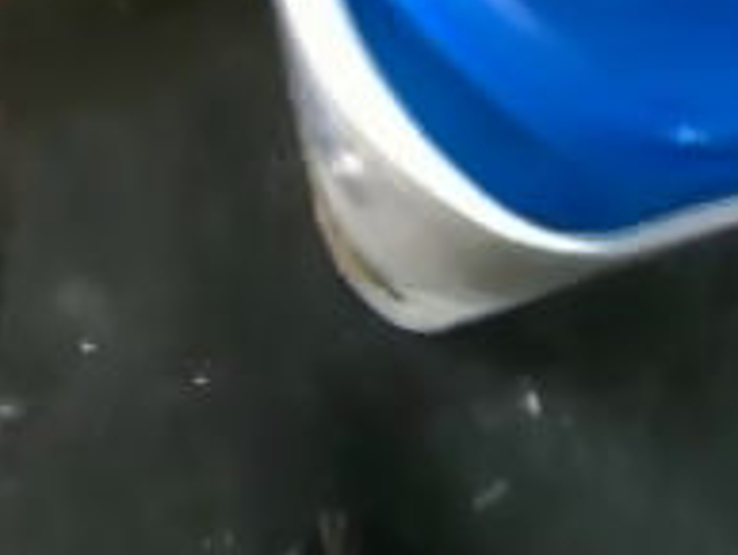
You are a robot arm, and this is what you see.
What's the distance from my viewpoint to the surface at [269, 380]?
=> 8.1 inches.
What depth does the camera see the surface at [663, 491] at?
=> 8.1 inches.
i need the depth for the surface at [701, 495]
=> 8.1 inches.
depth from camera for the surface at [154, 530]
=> 8.0 inches.
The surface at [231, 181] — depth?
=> 8.2 inches.
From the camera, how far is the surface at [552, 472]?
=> 8.1 inches.
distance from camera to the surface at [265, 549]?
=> 8.0 inches.
